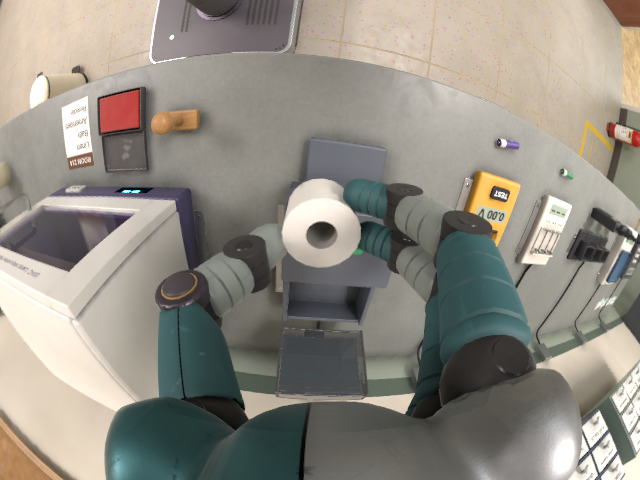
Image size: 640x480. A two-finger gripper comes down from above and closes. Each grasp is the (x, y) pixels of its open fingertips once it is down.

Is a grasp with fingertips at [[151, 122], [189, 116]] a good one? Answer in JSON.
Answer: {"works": true}

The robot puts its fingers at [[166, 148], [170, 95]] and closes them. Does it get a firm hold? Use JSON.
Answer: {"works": true}

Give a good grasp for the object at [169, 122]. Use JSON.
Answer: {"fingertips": [[168, 104], [171, 140]]}

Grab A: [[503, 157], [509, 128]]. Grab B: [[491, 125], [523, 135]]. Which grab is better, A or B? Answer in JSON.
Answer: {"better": "A", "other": "misses"}

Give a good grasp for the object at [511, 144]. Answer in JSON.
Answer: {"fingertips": [[505, 153], [507, 133]]}

